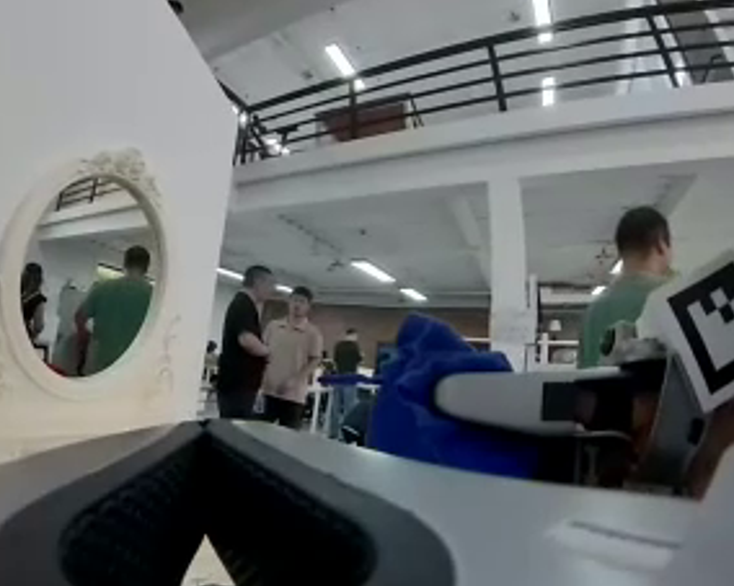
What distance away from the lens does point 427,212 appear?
3998 mm

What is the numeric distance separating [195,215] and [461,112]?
3096 mm

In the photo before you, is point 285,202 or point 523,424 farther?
point 285,202

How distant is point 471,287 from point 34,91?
6.436m

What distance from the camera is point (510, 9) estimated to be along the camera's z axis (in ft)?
14.031

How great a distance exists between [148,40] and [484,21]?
15.846ft

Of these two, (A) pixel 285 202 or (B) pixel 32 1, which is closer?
(B) pixel 32 1

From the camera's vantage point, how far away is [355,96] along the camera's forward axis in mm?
3554

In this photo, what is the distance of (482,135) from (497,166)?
24.0 cm

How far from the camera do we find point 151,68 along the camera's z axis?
38.87 inches

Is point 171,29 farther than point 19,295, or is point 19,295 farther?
point 171,29

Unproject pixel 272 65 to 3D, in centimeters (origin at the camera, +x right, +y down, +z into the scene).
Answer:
(-113.4, -321.6, 489.0)

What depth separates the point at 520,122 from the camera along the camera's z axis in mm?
2672

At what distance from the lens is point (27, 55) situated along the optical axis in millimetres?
589

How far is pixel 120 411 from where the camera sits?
913mm

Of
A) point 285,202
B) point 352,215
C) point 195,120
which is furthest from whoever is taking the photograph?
point 352,215

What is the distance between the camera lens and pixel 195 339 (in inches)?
47.33

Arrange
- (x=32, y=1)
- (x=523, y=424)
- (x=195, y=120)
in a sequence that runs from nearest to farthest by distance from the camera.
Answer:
(x=523, y=424), (x=32, y=1), (x=195, y=120)

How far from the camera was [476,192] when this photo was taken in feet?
10.040

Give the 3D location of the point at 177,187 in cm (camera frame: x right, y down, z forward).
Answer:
(-59.8, -34.3, 112.8)

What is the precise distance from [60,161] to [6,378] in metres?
0.563

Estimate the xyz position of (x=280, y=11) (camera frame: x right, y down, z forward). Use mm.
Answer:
(-820, -3507, 4104)

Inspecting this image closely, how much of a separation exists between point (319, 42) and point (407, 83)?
6.349 feet
